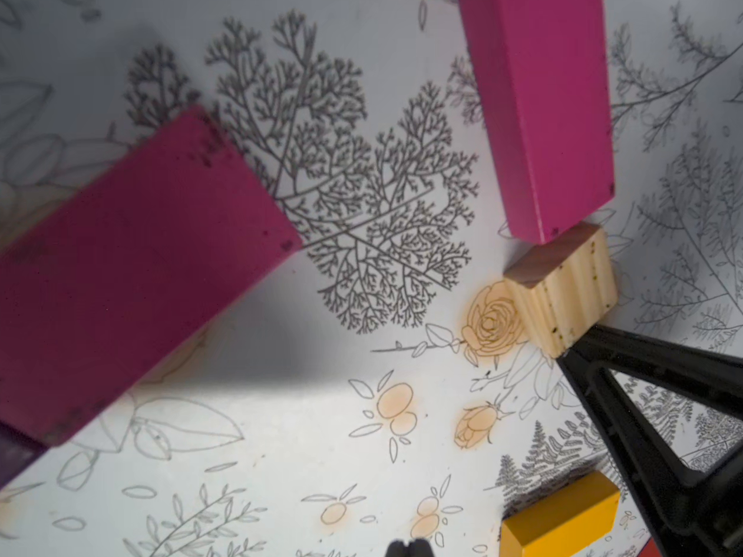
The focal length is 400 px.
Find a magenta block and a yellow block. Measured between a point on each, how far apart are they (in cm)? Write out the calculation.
Magenta block: at (532, 24), depth ≈ 8.6 cm
Yellow block: at (568, 520), depth ≈ 18.1 cm
Difference in the image plane ≈ 15.0 cm
Depth difference = 18.1 − 8.6 = 9.5 cm
Straight-line distance = √(difference in the image plane² + depth difference²) = √(15.0² + 9.5²) = 17.8 cm
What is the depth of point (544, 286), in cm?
11.8
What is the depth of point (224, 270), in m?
0.076
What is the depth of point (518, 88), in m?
0.090
